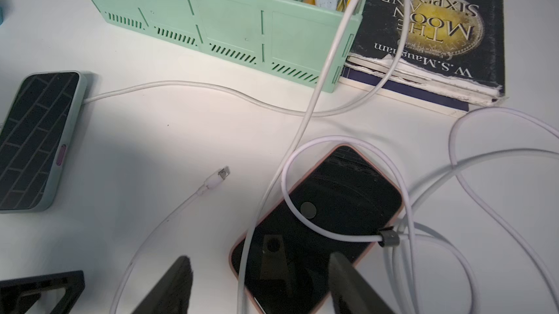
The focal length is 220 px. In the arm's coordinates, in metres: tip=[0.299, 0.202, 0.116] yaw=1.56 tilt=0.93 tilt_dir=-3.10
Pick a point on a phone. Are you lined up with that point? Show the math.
Phone: pixel (19, 181)
Where the gripper would land, going straight down: (262, 260)
Offset right in the picture ~ -0.238 m
Offset up in the picture ~ 0.061 m
Picture right, in the arm's axes = (cos(yaw), sin(yaw)) = (cos(1.56), sin(1.56)) = (0.011, 1.000)
Picture up, in the arm's axes = (-sin(yaw), cos(yaw)) = (-1.000, 0.011)
Move = offset right * picture right + offset up * picture up = -0.238 * (0.011, 1.000) + 0.061 * (-1.000, 0.011) = (-0.064, -0.237) m
New position = tip + move = (0.299, 0.202) + (-0.064, -0.237) = (0.235, -0.035) m
Length of the move = sqrt((-0.064)**2 + (-0.237)**2) = 0.245 m
Lined up (within 0.02 m)? 0.245 >= 0.02, so no
